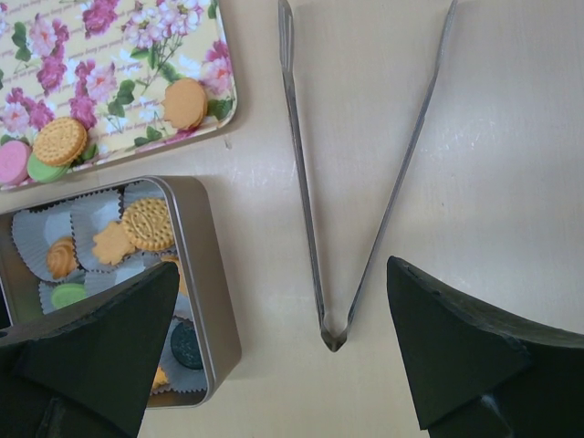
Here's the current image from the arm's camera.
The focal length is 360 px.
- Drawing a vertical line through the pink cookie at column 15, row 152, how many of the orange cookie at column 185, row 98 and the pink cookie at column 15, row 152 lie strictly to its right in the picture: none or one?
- One
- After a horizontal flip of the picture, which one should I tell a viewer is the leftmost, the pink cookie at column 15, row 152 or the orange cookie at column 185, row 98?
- The orange cookie
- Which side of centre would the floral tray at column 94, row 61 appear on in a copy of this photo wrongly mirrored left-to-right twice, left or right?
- Left
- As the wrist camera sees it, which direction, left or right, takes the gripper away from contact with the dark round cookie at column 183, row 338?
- Right
